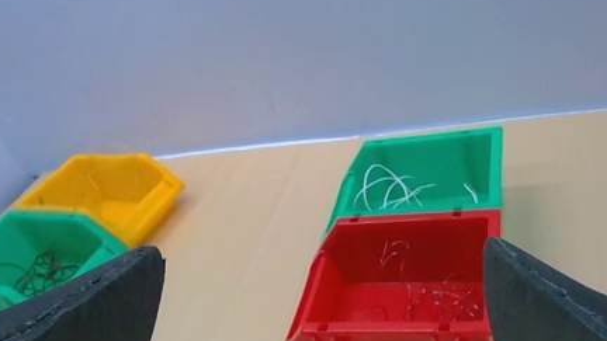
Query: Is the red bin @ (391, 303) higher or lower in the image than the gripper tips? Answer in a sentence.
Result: The red bin @ (391, 303) is lower in the image.
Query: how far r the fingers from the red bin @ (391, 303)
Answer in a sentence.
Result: The gap from the gripper tips to the red bin @ (391, 303) is around 36cm.
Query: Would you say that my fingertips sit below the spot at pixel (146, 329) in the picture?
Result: No.
